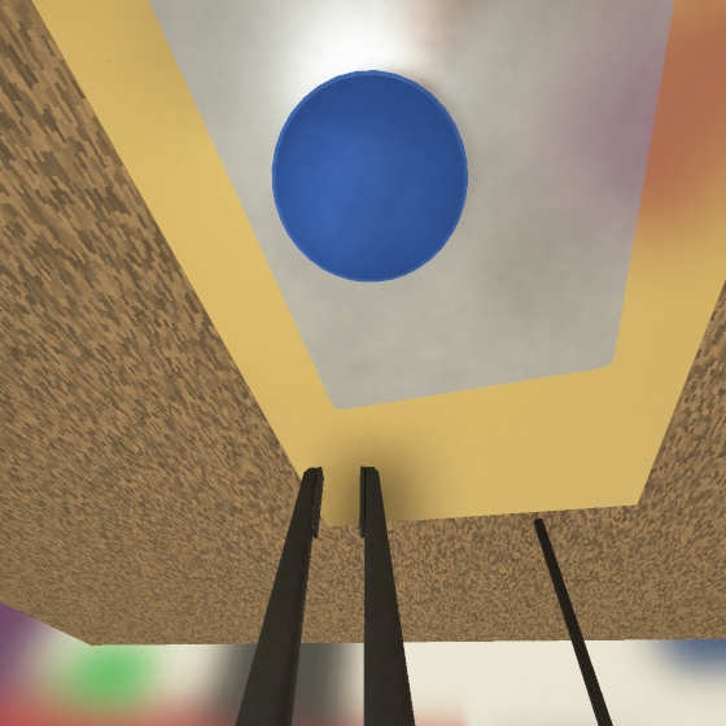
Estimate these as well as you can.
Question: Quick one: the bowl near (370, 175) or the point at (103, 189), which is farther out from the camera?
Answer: point at (103, 189)

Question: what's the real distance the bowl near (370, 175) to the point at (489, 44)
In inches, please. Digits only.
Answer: 5.3

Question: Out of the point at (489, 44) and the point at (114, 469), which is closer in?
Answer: point at (489, 44)

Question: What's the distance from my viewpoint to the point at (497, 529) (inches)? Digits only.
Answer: 92.4

